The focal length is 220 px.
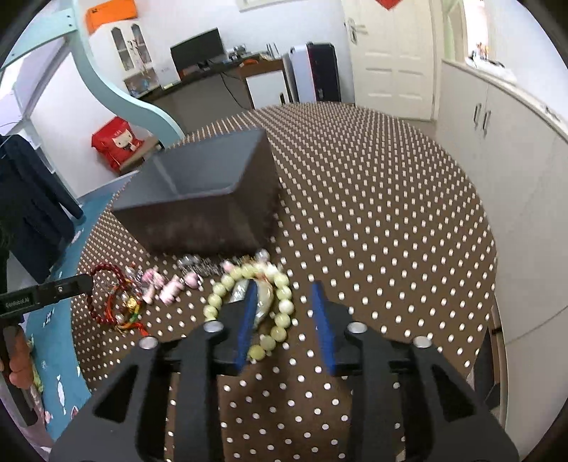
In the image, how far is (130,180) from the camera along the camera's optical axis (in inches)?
7.56

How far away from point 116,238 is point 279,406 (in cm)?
29.5

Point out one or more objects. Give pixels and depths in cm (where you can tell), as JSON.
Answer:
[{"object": "pale green bead bracelet", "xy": [277, 306]}, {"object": "red bead bracelet", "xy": [107, 299]}, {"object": "pink bead bracelet", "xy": [170, 284]}, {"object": "dark grey open box", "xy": [209, 192], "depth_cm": 13.1}, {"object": "round brown table", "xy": [373, 213], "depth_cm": 18.0}]

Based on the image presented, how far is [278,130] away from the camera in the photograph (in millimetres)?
330

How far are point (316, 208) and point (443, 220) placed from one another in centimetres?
12.1

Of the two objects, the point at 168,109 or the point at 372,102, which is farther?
the point at 168,109

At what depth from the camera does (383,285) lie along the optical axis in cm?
13.8

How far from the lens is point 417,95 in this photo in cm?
150.4

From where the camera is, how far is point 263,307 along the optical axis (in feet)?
0.459

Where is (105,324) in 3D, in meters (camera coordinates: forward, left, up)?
(0.157, 0.187, -0.097)

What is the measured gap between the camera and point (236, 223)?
0.489 feet

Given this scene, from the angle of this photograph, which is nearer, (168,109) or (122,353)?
(122,353)

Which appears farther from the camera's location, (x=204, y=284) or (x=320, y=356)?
(x=204, y=284)

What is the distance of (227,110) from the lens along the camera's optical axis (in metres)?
2.003

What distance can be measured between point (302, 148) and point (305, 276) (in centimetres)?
18.6

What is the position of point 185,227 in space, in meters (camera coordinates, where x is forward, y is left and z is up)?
(0.161, 0.077, 0.004)

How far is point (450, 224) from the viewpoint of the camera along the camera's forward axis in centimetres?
15.3

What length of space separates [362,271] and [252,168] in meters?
0.109
